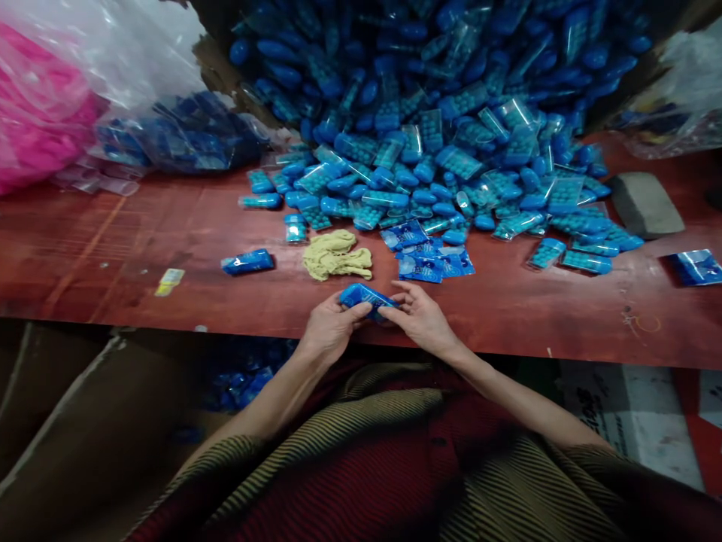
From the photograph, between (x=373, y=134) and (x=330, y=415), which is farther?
(x=373, y=134)

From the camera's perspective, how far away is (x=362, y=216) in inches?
15.23

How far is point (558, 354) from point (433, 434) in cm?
23.4

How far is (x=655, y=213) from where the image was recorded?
31.5 centimetres

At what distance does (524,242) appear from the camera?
0.365m

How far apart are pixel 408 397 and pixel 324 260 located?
26.3cm

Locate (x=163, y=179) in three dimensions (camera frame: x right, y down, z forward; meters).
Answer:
(-0.387, -0.241, 0.528)

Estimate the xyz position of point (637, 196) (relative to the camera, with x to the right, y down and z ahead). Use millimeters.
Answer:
(447, -161, 329)

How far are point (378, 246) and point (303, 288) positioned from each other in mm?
151

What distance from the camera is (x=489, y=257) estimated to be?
0.364 meters

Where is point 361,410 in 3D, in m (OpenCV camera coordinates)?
(0.001, 0.192, 0.248)

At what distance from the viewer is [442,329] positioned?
0.837 feet

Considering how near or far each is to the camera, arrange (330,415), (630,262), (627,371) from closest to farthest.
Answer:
1. (330,415)
2. (630,262)
3. (627,371)

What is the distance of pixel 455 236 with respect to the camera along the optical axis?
37.4cm

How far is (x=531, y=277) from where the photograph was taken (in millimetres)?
345

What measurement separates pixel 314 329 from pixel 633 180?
0.582 meters

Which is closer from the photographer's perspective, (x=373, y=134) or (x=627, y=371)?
(x=373, y=134)

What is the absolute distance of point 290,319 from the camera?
372 millimetres

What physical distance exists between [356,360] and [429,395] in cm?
16.5

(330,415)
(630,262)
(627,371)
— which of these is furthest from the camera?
(627,371)

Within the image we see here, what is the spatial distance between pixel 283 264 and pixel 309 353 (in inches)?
8.46

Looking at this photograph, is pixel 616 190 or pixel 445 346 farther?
pixel 616 190

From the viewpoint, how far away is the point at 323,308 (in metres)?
0.299
